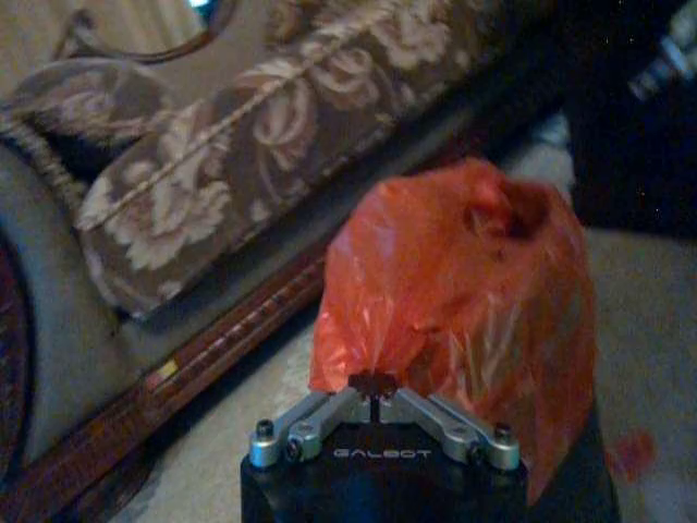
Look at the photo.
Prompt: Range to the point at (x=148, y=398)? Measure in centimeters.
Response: 70.8 centimeters

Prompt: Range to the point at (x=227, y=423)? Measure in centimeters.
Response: 78.8 centimeters

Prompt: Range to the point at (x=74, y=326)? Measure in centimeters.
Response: 63.5 centimeters

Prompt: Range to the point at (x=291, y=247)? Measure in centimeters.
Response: 82.9 centimeters

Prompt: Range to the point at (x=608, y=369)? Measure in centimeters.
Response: 49.0 centimeters

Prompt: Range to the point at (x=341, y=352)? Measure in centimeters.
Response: 24.3 centimeters

